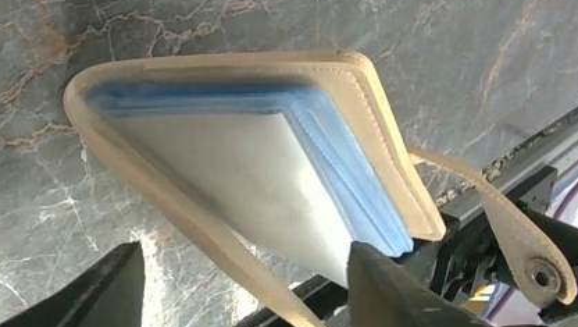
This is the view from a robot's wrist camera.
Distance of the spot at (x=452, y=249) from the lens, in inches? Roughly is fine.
16 in.
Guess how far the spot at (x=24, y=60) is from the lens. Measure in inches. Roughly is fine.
6 in.
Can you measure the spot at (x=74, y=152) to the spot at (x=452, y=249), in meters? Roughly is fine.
0.31 m.
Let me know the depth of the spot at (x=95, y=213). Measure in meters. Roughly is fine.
0.18 m.
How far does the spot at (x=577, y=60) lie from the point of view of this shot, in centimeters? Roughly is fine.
51 cm.
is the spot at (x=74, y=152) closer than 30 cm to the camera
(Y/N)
Y.
